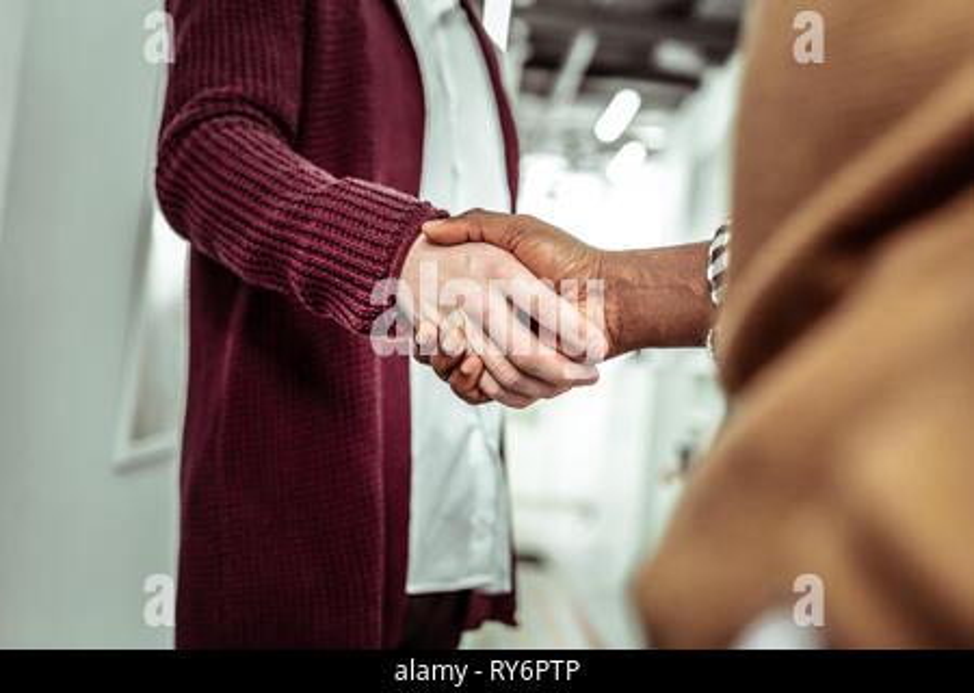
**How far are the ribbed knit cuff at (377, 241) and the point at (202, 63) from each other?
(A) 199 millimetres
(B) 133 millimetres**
A

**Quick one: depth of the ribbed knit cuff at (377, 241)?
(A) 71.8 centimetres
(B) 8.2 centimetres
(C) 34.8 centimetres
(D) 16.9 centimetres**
A

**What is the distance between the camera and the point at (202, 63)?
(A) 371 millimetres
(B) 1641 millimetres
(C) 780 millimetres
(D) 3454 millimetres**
C

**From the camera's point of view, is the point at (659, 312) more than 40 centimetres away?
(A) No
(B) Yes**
B

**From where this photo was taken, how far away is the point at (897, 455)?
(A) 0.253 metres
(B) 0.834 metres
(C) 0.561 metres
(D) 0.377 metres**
D

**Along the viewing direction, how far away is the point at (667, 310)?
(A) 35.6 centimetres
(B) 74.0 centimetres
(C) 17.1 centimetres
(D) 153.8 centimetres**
B

